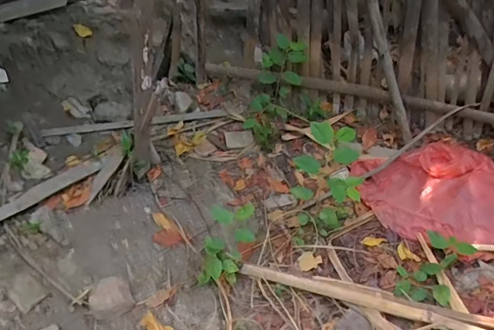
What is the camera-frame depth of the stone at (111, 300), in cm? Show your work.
Opposite edges: (88, 299), (134, 300)
True size parallel to the image plane ≈ 9.0 cm
Size in the image = √((134 − 88)² + (300 − 299)²) = 46 px
Focal length ≈ 430 px
Distance from the camera = focal length × true size ÷ size in the image = 430 × 9.0 ÷ 46 = 84.1 cm
